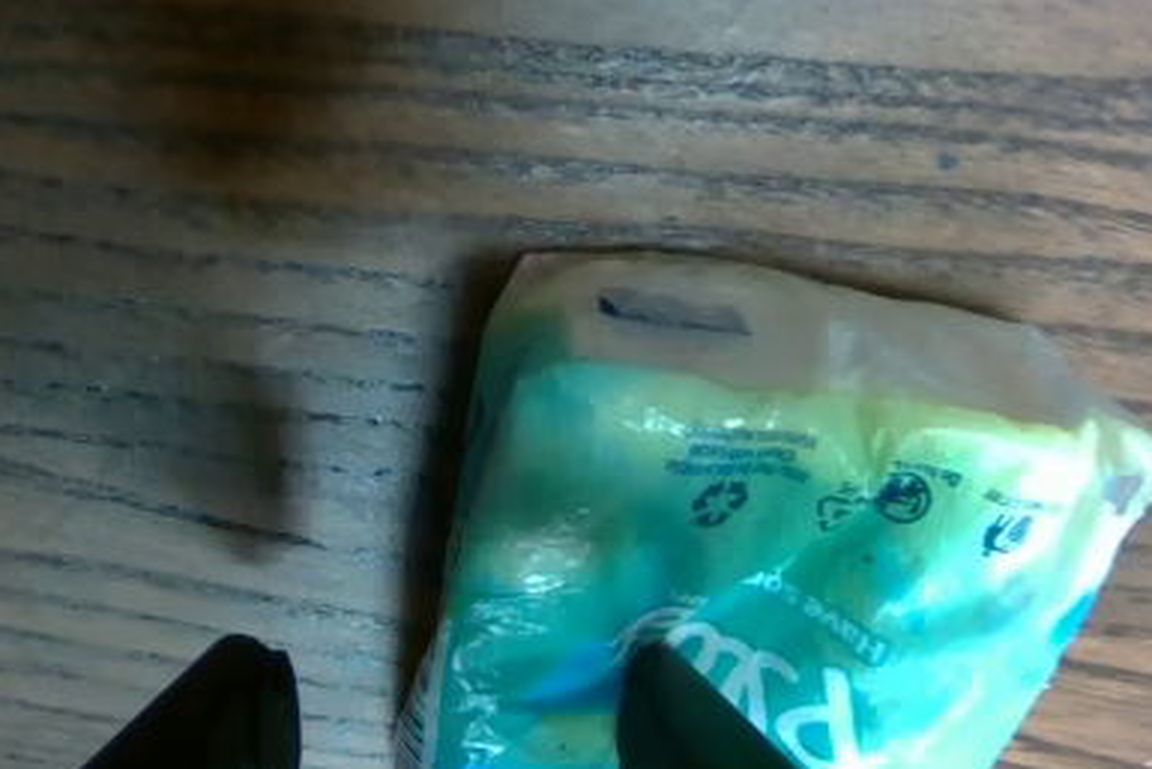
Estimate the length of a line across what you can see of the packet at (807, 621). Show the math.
True span ≈ 5.4 cm
Edges: (453, 546), (1050, 674)
Span in the image = √((1050 - 453)² + (674 - 546)²) = 611 px
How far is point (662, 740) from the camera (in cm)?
7.7
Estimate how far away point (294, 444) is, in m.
0.10
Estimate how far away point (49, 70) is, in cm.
7.9
